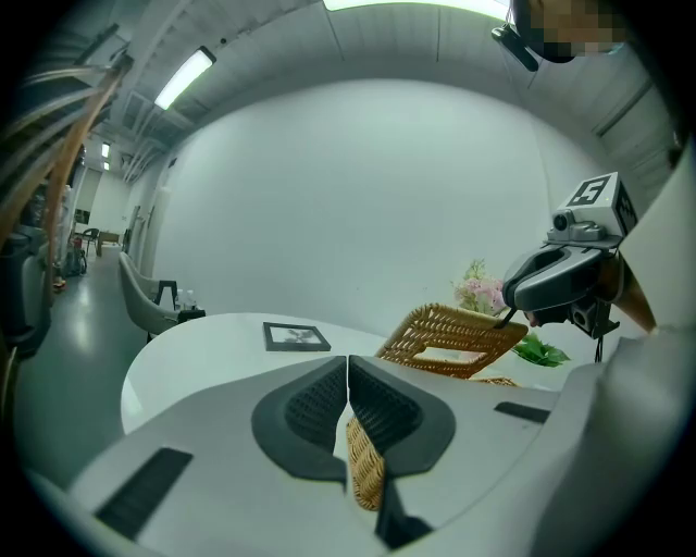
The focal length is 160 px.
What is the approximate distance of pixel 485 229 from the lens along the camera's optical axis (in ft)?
1.711

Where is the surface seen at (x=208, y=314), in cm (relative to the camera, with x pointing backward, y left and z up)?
(-85.3, 89.2, -24.3)

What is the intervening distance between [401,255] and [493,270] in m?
0.369

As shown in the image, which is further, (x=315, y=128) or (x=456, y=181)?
(x=315, y=128)

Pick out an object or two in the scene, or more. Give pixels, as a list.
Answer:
- woven lid [458, 323]

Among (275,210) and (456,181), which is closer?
(456,181)

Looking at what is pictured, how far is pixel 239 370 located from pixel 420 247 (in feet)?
2.083

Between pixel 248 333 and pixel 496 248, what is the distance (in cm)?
86.3

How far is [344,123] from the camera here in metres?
0.692

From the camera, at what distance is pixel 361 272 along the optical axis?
63.2 cm

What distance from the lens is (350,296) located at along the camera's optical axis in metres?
0.638

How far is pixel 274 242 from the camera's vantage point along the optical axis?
2.433 ft

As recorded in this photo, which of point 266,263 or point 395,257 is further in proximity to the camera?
point 266,263

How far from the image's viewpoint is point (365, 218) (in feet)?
2.093

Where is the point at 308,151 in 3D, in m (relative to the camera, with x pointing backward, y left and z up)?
(-0.732, 0.209, 0.660)

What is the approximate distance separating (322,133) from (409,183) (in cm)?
56.9

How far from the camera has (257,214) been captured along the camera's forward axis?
784mm

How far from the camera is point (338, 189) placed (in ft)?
2.211
